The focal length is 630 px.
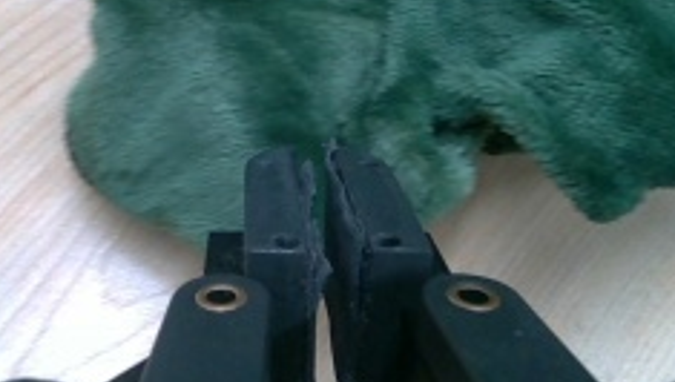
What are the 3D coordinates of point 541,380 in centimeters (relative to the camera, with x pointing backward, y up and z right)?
(-6.1, -1.7, 1.8)

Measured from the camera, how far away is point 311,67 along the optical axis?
13.5cm

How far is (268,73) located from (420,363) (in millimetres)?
74

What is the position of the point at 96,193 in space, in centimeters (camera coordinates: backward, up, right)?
(-15.1, -0.1, -6.1)

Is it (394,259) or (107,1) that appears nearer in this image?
(394,259)

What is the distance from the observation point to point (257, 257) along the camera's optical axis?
0.251ft

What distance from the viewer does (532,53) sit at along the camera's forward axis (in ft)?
0.451

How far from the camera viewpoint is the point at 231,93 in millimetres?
129

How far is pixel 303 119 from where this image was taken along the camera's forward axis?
0.122 metres

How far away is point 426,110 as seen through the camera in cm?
13.5

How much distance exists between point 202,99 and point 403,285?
7.1cm

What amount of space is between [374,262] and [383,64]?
0.234ft

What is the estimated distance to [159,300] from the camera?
0.145m

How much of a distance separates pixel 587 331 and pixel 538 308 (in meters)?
0.013

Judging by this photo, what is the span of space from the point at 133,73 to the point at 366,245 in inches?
3.11

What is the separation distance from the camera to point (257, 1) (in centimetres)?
13.6

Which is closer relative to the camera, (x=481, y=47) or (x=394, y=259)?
(x=394, y=259)

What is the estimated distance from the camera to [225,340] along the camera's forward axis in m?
0.064

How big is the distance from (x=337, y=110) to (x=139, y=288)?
0.064m

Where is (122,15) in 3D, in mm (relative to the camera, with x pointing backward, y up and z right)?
(-130, 38, -47)

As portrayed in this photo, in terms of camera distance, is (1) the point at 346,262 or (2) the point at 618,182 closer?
(1) the point at 346,262

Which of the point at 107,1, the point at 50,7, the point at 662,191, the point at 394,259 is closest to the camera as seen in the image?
the point at 394,259

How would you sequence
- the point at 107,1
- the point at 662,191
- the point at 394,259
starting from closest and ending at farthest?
the point at 394,259
the point at 107,1
the point at 662,191
